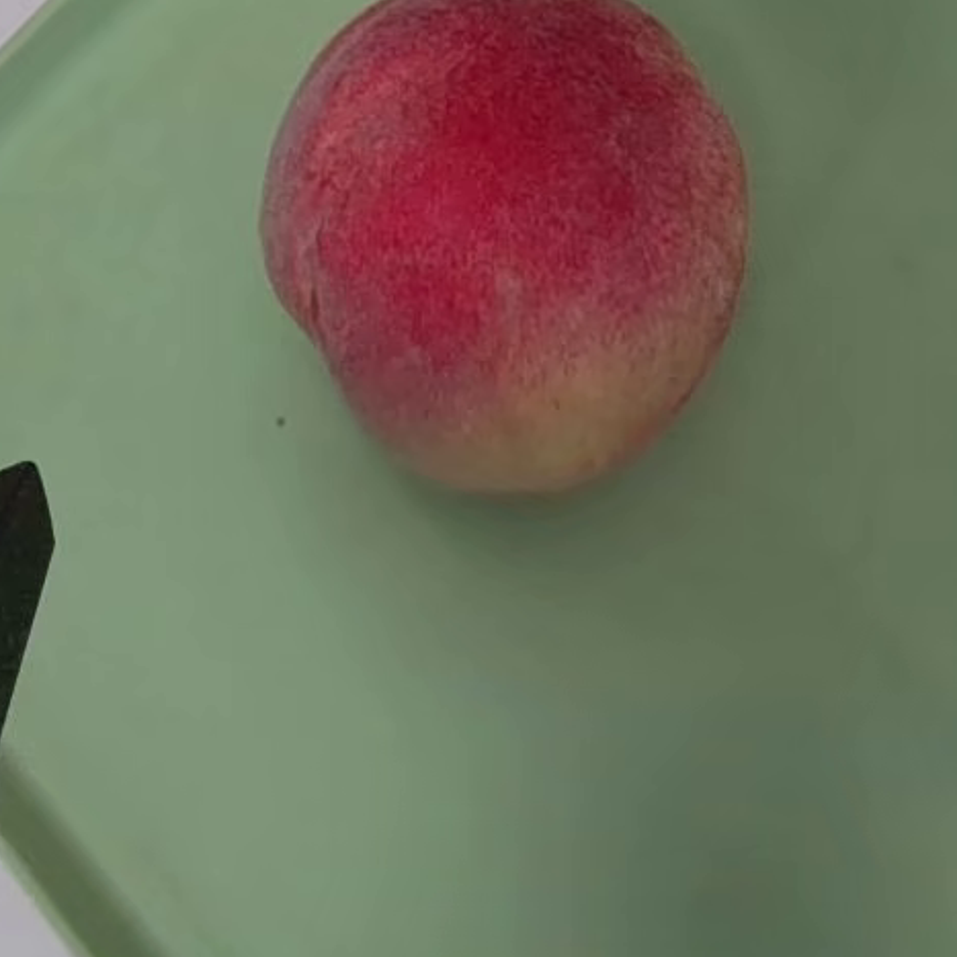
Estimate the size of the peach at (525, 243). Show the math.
True span ≈ 7.2 cm
Edges: (371, 6), (653, 439)
Span in pixels = sqrt((653 - 371)^2 + (439 - 6)^2) = 517 px
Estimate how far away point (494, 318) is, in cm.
17.0
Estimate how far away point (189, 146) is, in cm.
25.4
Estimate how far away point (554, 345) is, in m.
0.17
